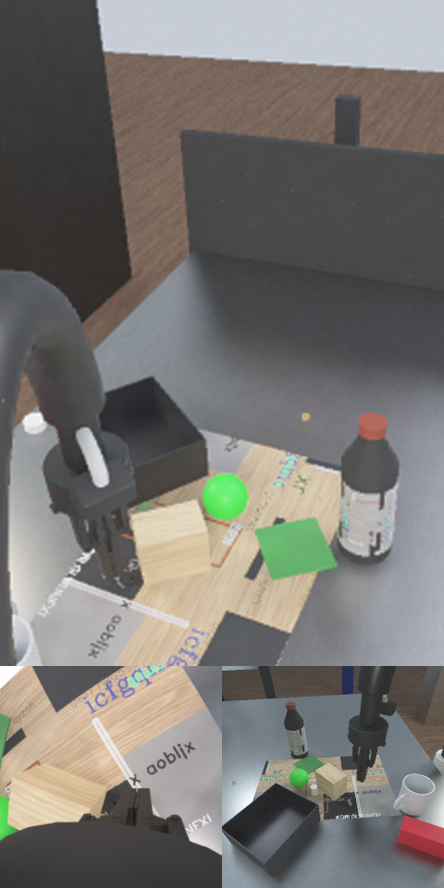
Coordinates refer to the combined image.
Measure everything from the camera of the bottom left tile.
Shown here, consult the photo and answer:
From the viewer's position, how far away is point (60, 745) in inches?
9.41

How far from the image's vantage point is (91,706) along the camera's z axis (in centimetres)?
22.2

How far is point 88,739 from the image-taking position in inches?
9.09

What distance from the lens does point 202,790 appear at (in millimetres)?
218

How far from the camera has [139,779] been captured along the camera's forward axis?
229 millimetres

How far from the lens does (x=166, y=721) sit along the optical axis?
8.24 inches

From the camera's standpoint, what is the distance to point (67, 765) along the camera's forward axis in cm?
24.3

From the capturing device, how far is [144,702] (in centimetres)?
20.9

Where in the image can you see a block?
(52, 797)
